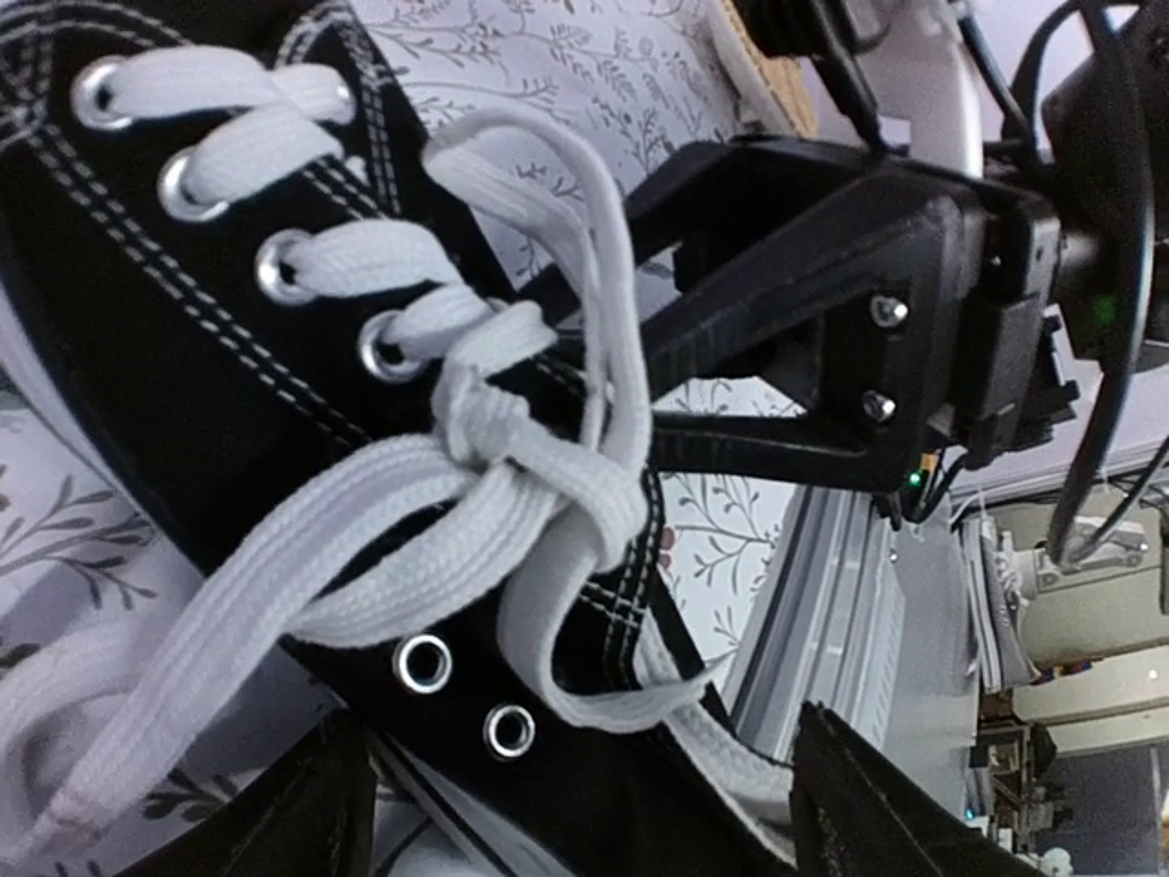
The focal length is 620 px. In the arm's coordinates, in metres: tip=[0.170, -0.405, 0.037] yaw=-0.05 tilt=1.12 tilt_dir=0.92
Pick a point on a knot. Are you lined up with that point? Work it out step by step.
Knot: at (481, 419)
Spot straight below the gripper: (564, 744)
Gap right in the image ~ -0.039 m
Gap up in the image ~ 0.040 m
Image right, in the arm's axes = (cos(yaw), sin(yaw)) = (cos(-0.05), sin(-0.05)) = (0.999, -0.050)
Image up, in the arm's axes = (-sin(yaw), cos(yaw)) = (0.050, 0.999)
Move = gap right * image right + gap up * image up = -0.039 * (0.999, -0.050) + 0.040 * (0.050, 0.999) = (-0.037, 0.042) m
Target = tip + move = (0.170, -0.405) + (-0.037, 0.042) = (0.133, -0.363) m
Length of the move = sqrt((-0.037)**2 + 0.042**2) = 0.056 m
Lined up (within 0.02 m)? 0.056 >= 0.02, so no
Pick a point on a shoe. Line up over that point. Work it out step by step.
Shoe: at (262, 311)
Spot straight below the gripper: (564, 744)
Gap right in the image ~ -0.063 m
Gap up in the image ~ 0.052 m
Image right, in the arm's axes = (cos(yaw), sin(yaw)) = (cos(-0.05), sin(-0.05)) = (0.999, -0.050)
Image up, in the arm's axes = (-sin(yaw), cos(yaw)) = (0.050, 0.999)
Move = gap right * image right + gap up * image up = -0.063 * (0.999, -0.050) + 0.052 * (0.050, 0.999) = (-0.060, 0.055) m
Target = tip + move = (0.170, -0.405) + (-0.060, 0.055) = (0.110, -0.350) m
Length of the move = sqrt((-0.060)**2 + 0.055**2) = 0.081 m
Lined up before moving (within 0.02 m)? 0.081 >= 0.02, so no
